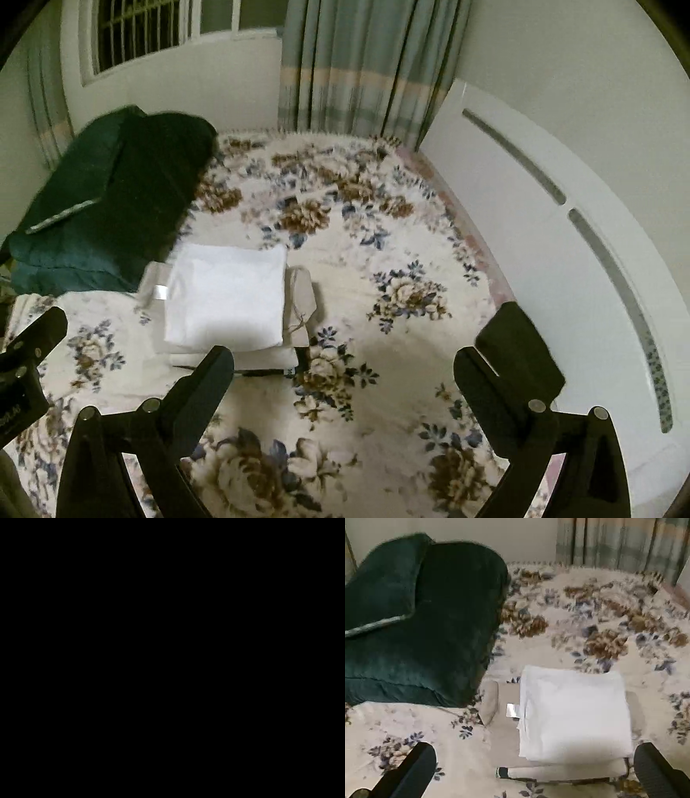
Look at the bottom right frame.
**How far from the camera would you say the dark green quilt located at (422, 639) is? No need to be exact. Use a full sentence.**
Looking through the camera, the dark green quilt located at (422, 639) is about 629 millimeters away.

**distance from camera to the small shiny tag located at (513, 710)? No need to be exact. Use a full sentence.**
In this image, the depth of the small shiny tag located at (513, 710) is roughly 469 millimeters.

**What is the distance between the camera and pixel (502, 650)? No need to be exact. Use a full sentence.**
Pixel (502, 650) lies at roughly 778 millimeters from the camera.

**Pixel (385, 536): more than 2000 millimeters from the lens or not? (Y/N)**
N

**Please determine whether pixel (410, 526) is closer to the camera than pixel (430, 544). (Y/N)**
N

